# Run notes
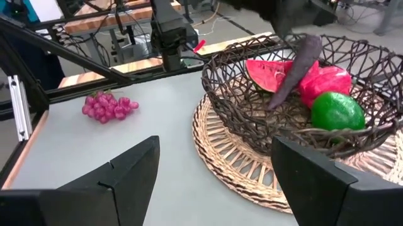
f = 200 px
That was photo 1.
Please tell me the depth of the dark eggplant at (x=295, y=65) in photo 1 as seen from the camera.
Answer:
38.1 centimetres
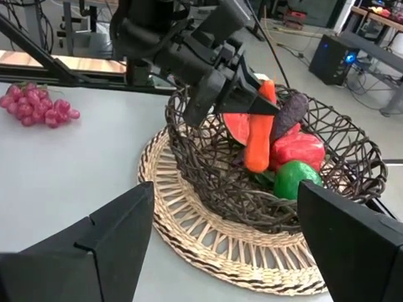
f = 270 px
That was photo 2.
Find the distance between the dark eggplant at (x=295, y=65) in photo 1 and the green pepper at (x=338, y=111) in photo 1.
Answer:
12.7 centimetres
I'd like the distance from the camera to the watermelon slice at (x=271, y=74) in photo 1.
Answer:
40.8 centimetres
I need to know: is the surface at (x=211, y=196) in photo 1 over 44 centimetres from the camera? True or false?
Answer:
False
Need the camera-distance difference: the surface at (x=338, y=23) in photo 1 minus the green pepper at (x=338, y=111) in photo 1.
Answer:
266.4 centimetres
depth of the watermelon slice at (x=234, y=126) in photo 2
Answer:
46.5 centimetres
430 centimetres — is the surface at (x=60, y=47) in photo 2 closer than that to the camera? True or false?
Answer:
True
